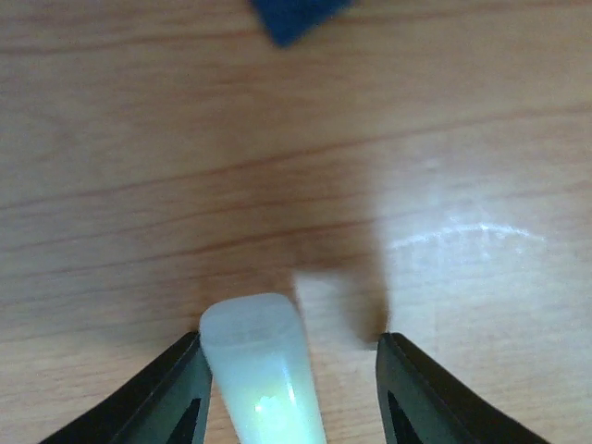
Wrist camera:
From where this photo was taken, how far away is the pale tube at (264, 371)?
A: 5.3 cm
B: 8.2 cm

B

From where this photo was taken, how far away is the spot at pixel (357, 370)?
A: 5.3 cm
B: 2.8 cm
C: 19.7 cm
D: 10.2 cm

D

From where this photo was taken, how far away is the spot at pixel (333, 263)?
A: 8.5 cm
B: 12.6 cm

A

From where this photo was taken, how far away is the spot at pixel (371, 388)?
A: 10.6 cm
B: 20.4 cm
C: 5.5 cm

A

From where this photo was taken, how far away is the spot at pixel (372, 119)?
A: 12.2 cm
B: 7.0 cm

B

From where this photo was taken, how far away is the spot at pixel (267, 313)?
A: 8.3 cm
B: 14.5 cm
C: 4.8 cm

A

